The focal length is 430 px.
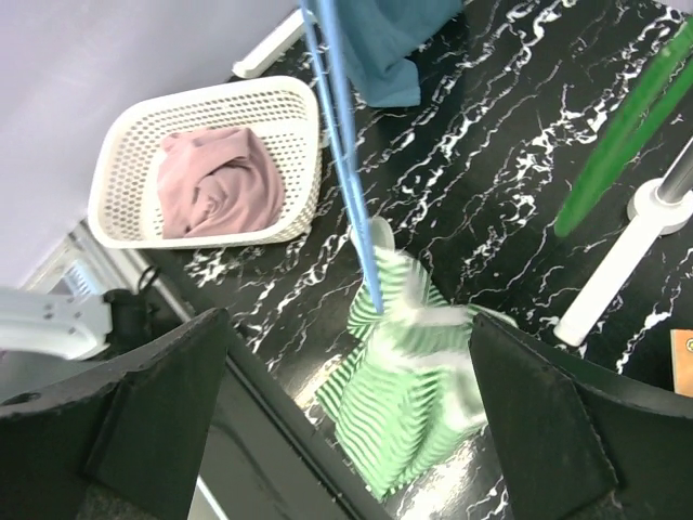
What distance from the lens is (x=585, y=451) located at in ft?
0.248

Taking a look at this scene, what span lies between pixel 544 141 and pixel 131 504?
57.9 centimetres

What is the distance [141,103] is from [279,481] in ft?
1.917

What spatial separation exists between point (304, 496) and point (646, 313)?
441 millimetres

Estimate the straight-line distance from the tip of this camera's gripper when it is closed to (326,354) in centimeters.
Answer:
41.1

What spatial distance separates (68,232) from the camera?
2.437ft

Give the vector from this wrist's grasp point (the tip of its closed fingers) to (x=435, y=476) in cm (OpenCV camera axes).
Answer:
(9.7, 21.7, 32.3)

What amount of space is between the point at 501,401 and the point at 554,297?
41.6 centimetres

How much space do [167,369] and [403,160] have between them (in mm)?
532

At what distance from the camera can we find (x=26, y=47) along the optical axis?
0.537m

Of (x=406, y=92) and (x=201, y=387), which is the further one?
(x=406, y=92)

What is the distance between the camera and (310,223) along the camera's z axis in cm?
60.7

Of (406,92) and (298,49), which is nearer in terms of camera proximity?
(406,92)

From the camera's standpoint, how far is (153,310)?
25.26 inches

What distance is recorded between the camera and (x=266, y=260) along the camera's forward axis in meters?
0.612

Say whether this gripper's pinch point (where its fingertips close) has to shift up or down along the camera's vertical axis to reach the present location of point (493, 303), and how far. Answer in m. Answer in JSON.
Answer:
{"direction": "down", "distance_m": 0.027}

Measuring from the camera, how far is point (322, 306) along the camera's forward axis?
567 millimetres

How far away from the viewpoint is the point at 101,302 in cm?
48.7

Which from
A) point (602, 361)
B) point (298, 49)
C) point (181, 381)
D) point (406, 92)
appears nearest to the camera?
point (181, 381)

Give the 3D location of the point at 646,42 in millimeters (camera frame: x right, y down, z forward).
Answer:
(379, -284, 537)

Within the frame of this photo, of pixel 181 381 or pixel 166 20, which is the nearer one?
pixel 181 381

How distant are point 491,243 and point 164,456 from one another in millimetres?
483

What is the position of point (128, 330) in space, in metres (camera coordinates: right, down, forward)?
(-0.266, 0.079, 0.504)

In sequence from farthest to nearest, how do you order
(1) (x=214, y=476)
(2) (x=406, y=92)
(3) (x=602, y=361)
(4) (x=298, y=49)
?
(4) (x=298, y=49) → (2) (x=406, y=92) → (1) (x=214, y=476) → (3) (x=602, y=361)

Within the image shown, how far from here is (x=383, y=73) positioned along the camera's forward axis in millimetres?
582

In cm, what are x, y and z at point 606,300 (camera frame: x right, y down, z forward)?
(27.4, 3.8, 44.9)

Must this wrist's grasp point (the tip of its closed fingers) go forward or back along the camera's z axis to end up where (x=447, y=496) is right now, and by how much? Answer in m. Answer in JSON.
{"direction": "forward", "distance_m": 0.314}
